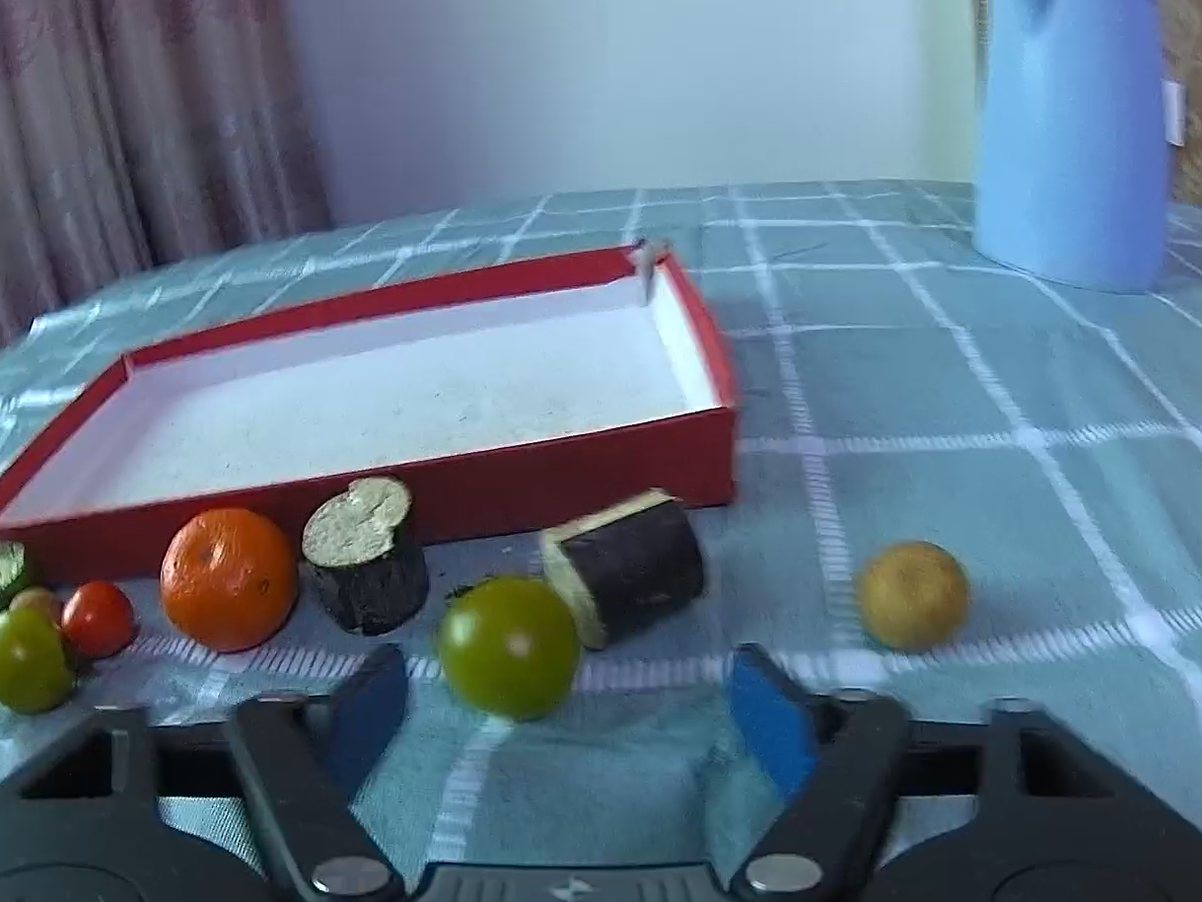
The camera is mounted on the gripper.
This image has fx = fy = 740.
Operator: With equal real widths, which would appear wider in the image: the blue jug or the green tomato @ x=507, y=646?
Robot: the green tomato
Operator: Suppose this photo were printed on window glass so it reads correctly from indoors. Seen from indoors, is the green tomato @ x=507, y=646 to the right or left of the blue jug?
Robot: left
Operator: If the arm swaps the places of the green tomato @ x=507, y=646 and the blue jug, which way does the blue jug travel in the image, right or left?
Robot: left
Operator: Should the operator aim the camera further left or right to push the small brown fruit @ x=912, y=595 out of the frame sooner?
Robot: left
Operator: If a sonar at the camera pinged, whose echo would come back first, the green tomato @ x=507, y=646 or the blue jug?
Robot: the green tomato
